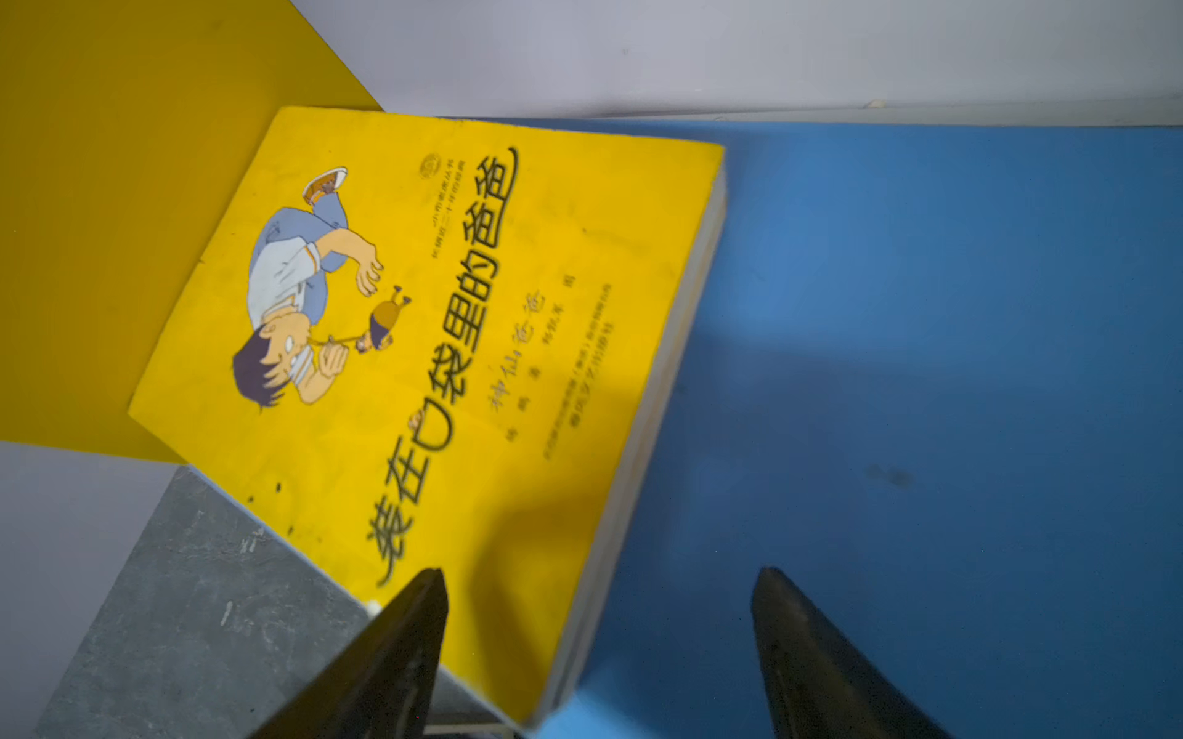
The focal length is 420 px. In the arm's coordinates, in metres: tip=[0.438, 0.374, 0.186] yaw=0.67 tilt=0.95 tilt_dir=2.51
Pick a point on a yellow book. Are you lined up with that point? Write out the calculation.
Yellow book: at (413, 367)
Where the gripper would land if it went straight down: (603, 591)
Gap right in the picture ~ -0.056 m
Gap up in the picture ~ 0.058 m
Picture right, in the arm's axes = (cos(yaw), sin(yaw)) = (cos(0.67), sin(0.67)) = (0.784, 0.621)
Picture up, in the arm's axes = (-sin(yaw), cos(yaw)) = (-0.621, 0.784)
Move = gap right * picture right + gap up * picture up = -0.056 * (0.784, 0.621) + 0.058 * (-0.621, 0.784) = (-0.080, 0.011) m
New position = tip + move = (0.438, 0.374) + (-0.080, 0.011) = (0.358, 0.385) m
Length of the move = sqrt((-0.080)**2 + 0.011**2) = 0.081 m
Lined up (within 0.02 m)? 0.081 >= 0.02, so no
